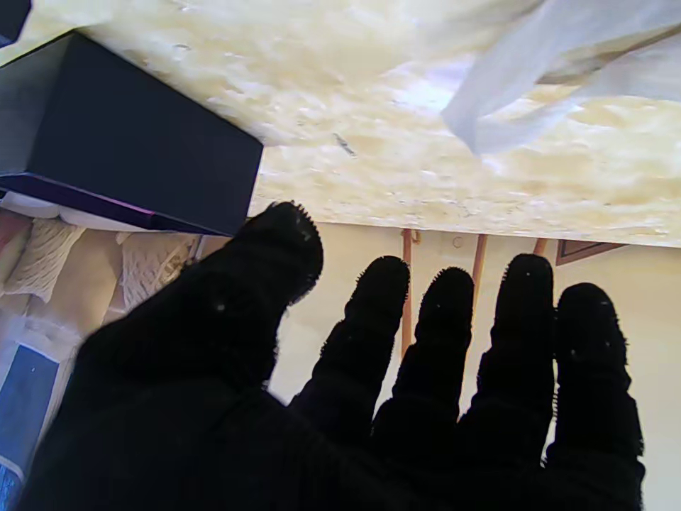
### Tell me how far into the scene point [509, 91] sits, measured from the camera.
161 mm.

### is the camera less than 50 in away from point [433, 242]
Yep.

